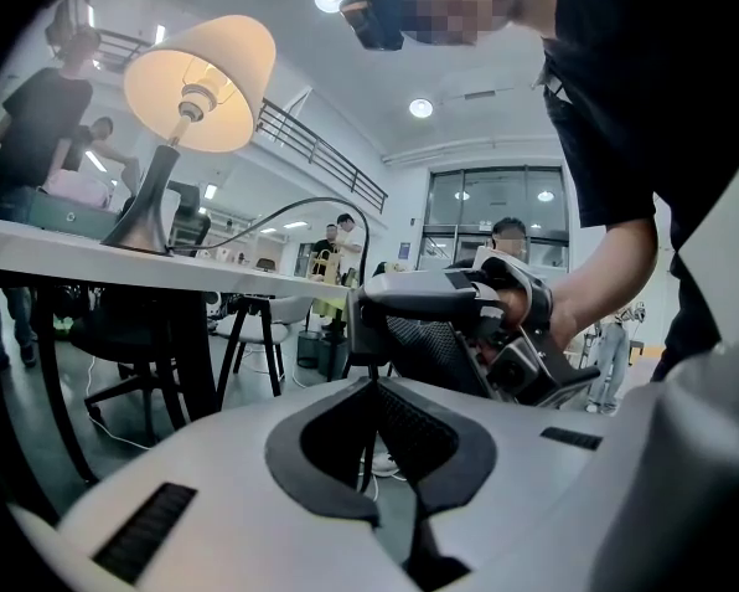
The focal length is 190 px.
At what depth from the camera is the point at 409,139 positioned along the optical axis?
168.89 inches

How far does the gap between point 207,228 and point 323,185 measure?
3.036 m

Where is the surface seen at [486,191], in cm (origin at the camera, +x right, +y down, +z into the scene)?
(292.0, -258.0, 384.2)

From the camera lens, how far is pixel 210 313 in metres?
1.878

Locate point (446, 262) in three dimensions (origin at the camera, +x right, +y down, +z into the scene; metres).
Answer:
(1.905, -0.817, 4.374)

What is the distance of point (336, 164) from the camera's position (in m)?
3.681

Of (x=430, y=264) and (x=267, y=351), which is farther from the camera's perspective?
(x=430, y=264)

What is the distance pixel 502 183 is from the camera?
3.607 metres

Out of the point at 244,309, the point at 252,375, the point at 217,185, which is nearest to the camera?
the point at 244,309

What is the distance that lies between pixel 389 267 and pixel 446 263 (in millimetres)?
1423

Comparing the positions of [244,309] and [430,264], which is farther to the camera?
[430,264]

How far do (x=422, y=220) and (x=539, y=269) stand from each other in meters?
3.007

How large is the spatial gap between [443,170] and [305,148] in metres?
3.603

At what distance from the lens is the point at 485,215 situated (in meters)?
3.860

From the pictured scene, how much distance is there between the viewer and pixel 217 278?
10.5 centimetres

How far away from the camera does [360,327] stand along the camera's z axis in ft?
0.392

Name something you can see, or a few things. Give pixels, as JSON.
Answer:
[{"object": "lit lamp", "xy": [206, 83]}, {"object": "desk", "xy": [39, 246]}]

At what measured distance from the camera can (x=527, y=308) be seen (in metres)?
0.115
